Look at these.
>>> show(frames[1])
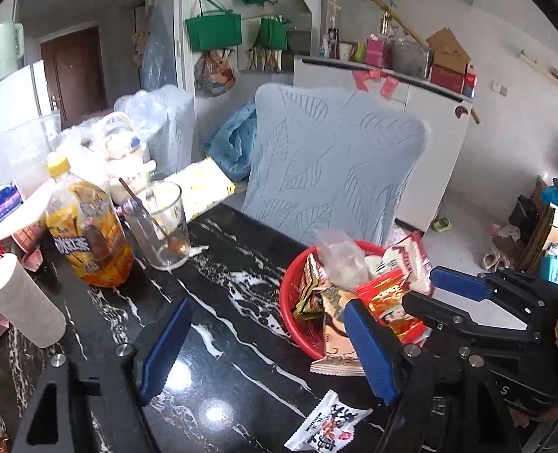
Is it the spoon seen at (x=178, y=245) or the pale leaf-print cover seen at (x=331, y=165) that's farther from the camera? the pale leaf-print cover
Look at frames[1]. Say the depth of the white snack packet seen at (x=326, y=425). 0.165 meters
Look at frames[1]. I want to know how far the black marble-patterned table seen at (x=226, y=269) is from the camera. 0.347 meters
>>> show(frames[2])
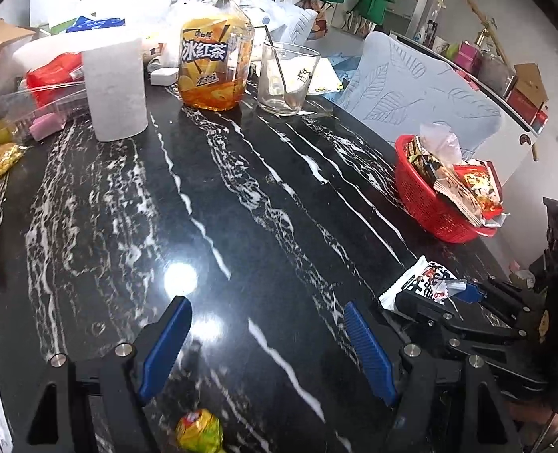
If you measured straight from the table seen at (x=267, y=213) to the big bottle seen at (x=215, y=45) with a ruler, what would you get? 0.232 meters
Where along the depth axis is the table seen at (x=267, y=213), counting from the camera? 0.224 meters
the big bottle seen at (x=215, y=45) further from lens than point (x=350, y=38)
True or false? false
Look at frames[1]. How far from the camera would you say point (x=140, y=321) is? 0.266 meters
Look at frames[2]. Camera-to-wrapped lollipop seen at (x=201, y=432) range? 0.088 meters
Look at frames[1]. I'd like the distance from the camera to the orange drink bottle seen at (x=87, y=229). 0.228 meters
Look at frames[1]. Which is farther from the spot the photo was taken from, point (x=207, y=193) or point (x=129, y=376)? point (x=207, y=193)
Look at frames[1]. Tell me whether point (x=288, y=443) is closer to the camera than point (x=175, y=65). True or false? true
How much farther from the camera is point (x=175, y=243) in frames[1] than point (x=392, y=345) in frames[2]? 0.239 meters
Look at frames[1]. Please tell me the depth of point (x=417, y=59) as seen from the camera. 0.947 meters
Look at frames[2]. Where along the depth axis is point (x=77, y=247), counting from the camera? 0.156 meters
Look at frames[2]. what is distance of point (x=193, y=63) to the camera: 0.267 meters
